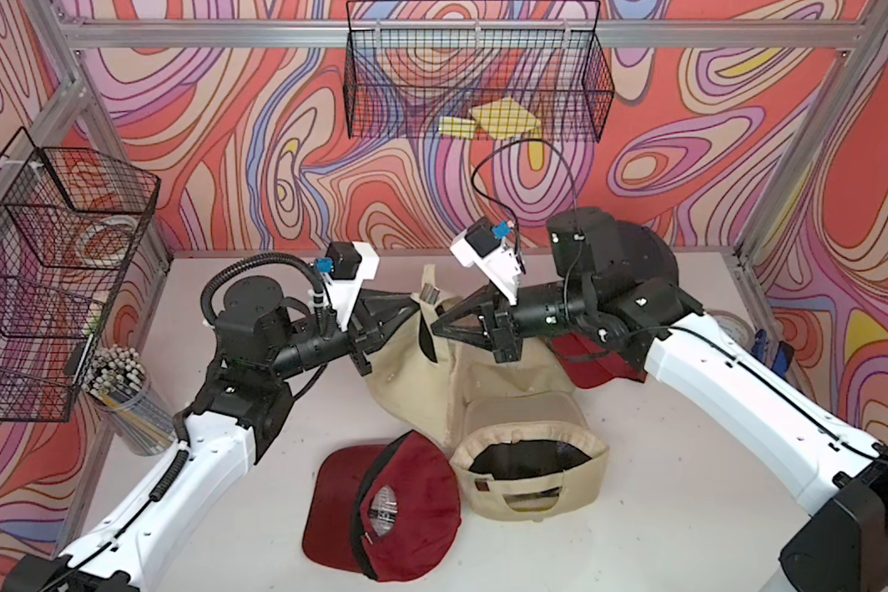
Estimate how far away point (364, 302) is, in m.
0.678
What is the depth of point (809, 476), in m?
0.458
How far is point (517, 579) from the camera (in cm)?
84.3
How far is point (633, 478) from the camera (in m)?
0.936
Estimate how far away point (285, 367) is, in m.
0.649
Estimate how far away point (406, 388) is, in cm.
71.9
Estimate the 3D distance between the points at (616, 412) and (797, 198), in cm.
53.2
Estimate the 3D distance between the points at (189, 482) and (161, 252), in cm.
84.0
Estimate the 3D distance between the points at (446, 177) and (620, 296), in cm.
62.0
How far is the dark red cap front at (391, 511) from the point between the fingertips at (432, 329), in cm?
32.8
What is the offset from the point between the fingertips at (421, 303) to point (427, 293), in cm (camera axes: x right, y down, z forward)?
0.7, -1.1, -1.4
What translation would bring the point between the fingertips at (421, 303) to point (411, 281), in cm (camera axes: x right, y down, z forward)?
-1.2, -2.4, -1.9
